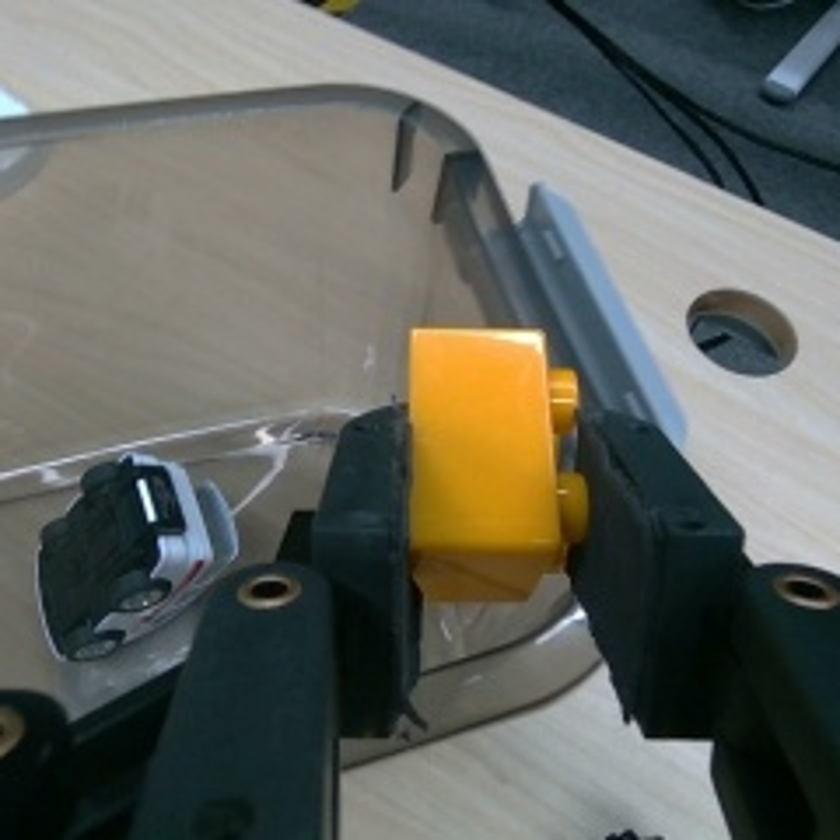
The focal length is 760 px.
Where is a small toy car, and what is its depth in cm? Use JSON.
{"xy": [124, 547], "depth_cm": 21.1}
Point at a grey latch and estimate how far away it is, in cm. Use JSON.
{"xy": [589, 288], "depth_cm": 18.3}
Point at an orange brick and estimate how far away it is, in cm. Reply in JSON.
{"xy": [484, 467], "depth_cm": 9.8}
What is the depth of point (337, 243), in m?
0.231
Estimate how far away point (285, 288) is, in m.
0.247
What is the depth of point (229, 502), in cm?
27.4
